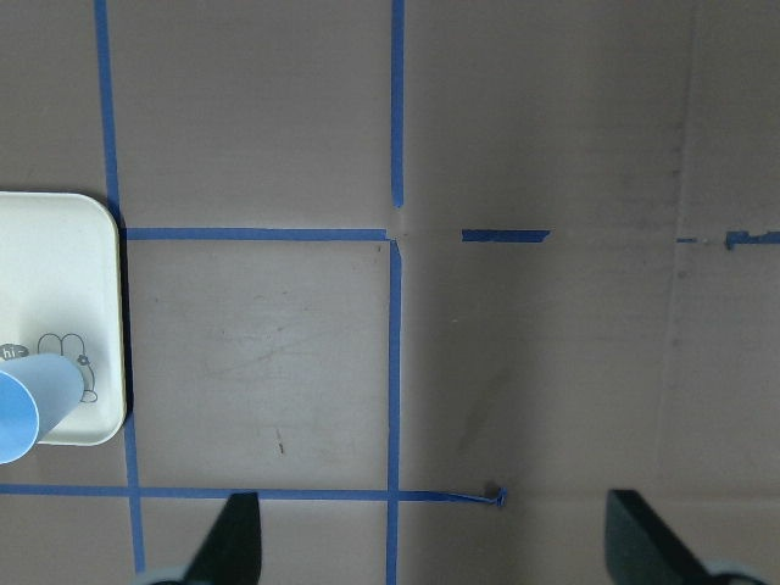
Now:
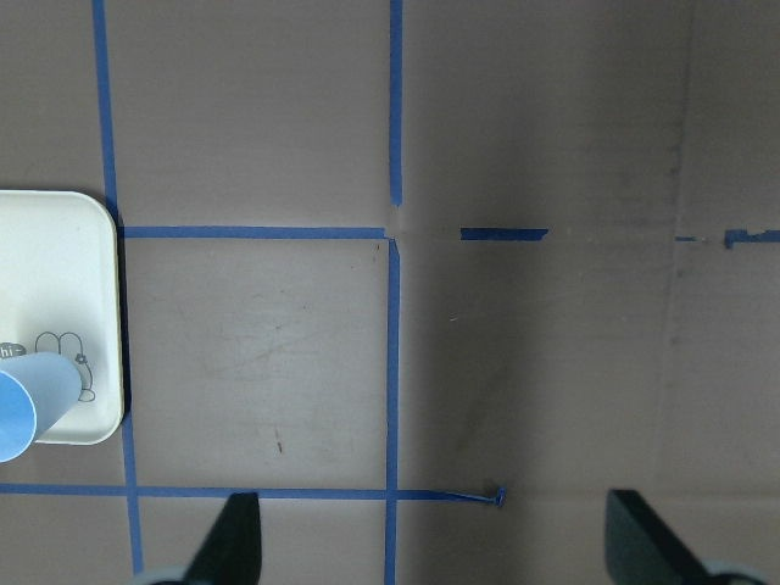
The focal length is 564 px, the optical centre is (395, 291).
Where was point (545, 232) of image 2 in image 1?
[546, 233]
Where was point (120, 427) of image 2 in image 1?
[122, 428]
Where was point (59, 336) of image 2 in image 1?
[61, 338]
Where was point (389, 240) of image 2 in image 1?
[390, 242]
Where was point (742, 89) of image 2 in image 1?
[744, 91]
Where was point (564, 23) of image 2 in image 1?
[566, 25]
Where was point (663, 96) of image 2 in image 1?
[665, 98]
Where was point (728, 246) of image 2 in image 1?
[729, 248]
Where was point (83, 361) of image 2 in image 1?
[85, 362]
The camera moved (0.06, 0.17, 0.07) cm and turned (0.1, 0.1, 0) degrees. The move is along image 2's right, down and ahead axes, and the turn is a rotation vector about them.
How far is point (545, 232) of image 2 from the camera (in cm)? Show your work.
Same point in image 1: (546, 233)
Lens distortion: small
With the camera's turn undone = (546, 233) rotated by (-0.1, -0.1, 0) degrees = (545, 234)
Shift in y = 234 - 232 = 2 px, too small to triangulate
Depth ~ 47.9 cm
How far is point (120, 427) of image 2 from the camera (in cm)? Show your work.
Same point in image 1: (122, 428)
Lens distortion: small
With the camera's turn undone = (122, 428) rotated by (-0.1, -0.1, 0) degrees = (121, 429)
Shift in y = 429 - 427 = 2 px, too small to triangulate
Depth ~ 51.3 cm
